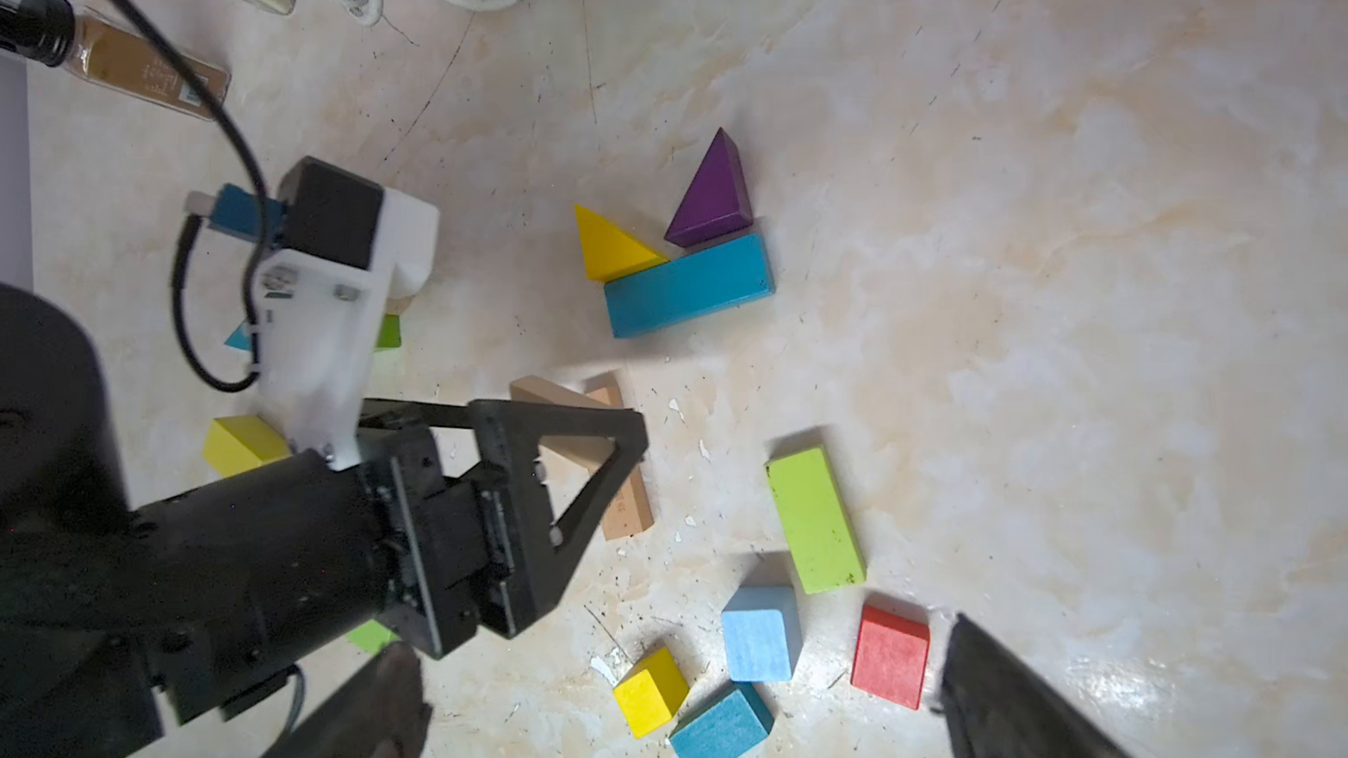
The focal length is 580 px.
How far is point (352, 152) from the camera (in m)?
0.42
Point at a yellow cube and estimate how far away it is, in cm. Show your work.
Pixel: (649, 696)
Edge pixels: (621, 710), (682, 676)
Span in pixels = sqrt((682 - 621)^2 + (710 - 676)^2) = 70 px
Actual span: about 3.5 cm
Depth = focal length * actual span / span in pixels = 580 * 3.5 / 70 = 29.0 cm
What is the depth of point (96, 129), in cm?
54.2
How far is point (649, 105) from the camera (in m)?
0.34
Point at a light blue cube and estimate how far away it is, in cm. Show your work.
Pixel: (759, 618)
Edge pixels: (724, 634), (800, 634)
Span in pixels = 800 - 724 = 76 px
Actual span: about 3.6 cm
Depth = focal length * actual span / span in pixels = 580 * 3.6 / 76 = 27.5 cm
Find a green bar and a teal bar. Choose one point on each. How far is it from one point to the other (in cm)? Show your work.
Green bar: pixel (799, 477), depth: about 28.1 cm
Teal bar: pixel (724, 276), depth: about 29.9 cm
Offset in the image plane: about 9.9 cm
Depth offset = 29.9 - 28.1 = 1.8 cm
Total distance = sqrt(offset in the image plane^2 + depth offset^2) = sqrt(9.9^2 + 1.8^2) = 10.1 cm
